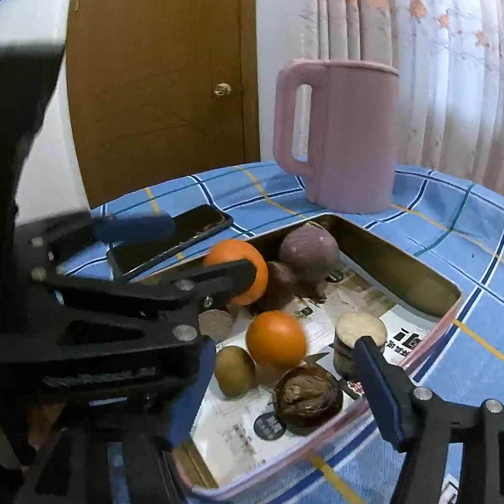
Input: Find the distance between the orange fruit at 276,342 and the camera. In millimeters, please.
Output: 147 mm from the camera.
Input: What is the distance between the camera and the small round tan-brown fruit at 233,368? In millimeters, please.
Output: 143 mm or so.
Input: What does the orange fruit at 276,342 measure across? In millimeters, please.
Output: 36 mm, roughly.
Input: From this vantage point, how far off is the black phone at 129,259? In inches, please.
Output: 10.3 in, roughly.
